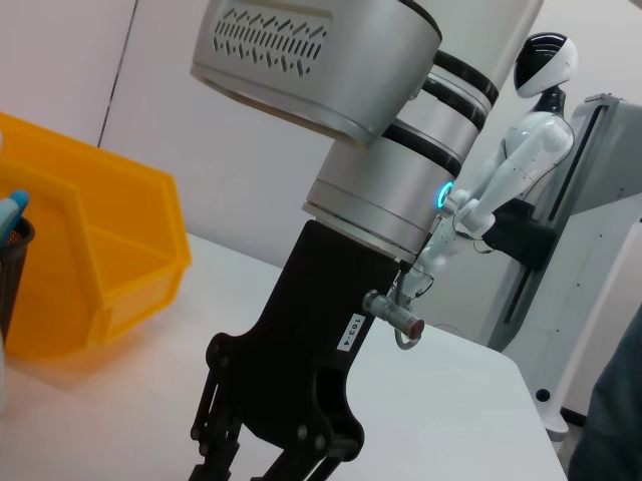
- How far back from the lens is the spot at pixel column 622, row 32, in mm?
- Roughly 2205 millimetres.
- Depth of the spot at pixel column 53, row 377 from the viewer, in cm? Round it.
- Depth: 38 centimetres.
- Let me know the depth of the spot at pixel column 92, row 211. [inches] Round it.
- Its depth is about 19 inches.
